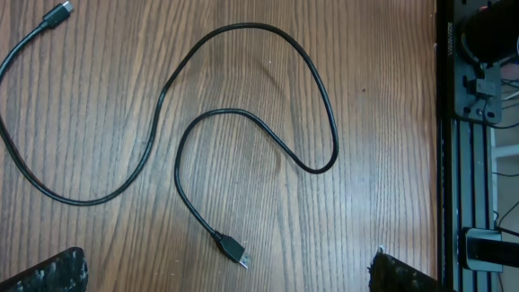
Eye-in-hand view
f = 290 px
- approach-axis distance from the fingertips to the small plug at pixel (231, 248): 14.3 cm
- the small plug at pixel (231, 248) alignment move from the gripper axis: 0.2 cm to the left and 12.4 cm down
